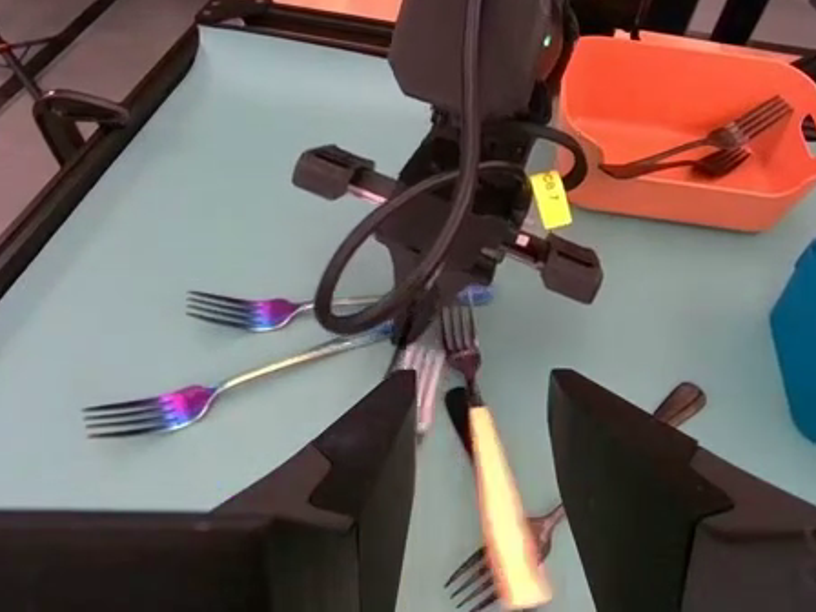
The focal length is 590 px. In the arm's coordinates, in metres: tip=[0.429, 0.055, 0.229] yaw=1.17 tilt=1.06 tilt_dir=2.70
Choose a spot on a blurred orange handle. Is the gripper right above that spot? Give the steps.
Blurred orange handle: at (496, 503)
Where the gripper would land: below the picture
Offset right in the picture: about 0.041 m
Offset up in the picture: about 0.061 m
Picture right, in the arm's axes = (cos(yaw), sin(yaw)) = (cos(1.17), sin(1.17)) = (0.390, 0.921)
Picture up, in the arm's axes = (-sin(yaw), cos(yaw)) = (-0.921, 0.390)
Move = offset right * picture right + offset up * picture up = 0.041 * (0.390, 0.921) + 0.061 * (-0.921, 0.390) = (-0.040, 0.062) m
Target = tip + move = (0.429, 0.055) + (-0.040, 0.062) = (0.389, 0.117) m
Length of the move = sqrt((-0.040)^2 + 0.062^2) = 0.074 m
Lined up (within 0.02 m)? 0.074 >= 0.02, so no
